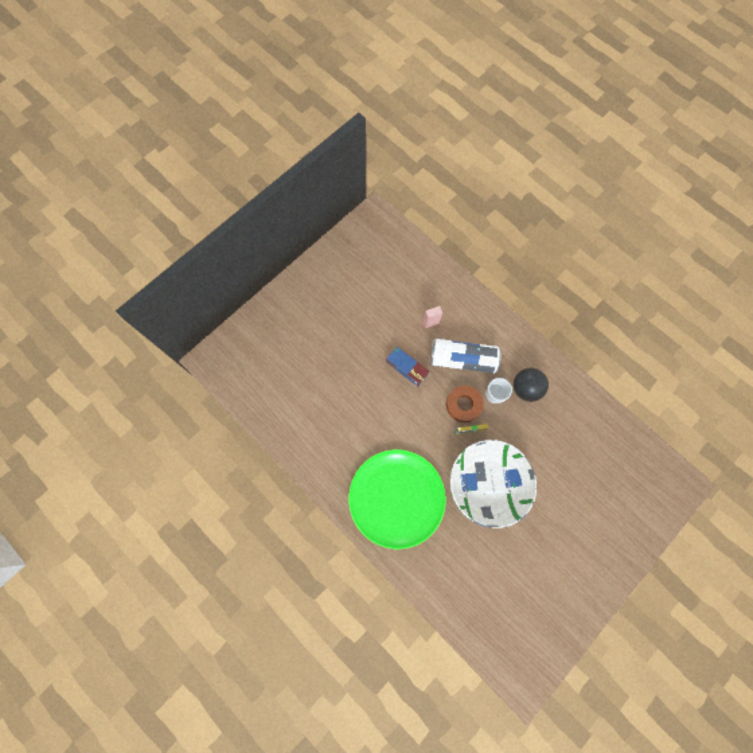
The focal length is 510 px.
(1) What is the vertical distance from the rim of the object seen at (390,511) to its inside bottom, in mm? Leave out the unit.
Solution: 14
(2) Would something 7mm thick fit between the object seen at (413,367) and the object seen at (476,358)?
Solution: Yep.
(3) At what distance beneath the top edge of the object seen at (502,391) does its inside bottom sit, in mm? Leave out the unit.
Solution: 33
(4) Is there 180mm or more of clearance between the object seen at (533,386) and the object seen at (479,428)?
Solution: Nope.
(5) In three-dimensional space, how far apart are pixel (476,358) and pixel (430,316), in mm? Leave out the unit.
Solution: 121
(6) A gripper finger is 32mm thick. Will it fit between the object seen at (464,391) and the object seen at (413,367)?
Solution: Yep.
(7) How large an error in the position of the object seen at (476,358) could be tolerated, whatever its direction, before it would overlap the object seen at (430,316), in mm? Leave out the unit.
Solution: 36
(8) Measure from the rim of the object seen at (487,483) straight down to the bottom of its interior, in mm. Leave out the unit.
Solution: 49
